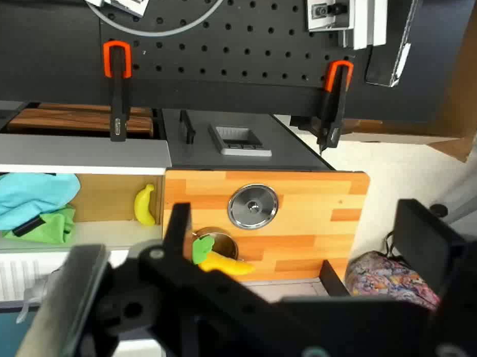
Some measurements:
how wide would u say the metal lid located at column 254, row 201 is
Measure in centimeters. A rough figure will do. 10 centimeters
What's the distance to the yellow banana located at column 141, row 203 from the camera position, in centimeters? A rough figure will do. 77 centimeters
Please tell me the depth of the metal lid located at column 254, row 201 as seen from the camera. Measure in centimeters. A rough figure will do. 71 centimeters
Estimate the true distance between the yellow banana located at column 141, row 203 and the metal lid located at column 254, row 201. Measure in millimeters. 235 millimeters
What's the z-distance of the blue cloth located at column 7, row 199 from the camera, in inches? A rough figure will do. 26 inches
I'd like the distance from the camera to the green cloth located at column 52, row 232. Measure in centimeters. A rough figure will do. 70 centimeters
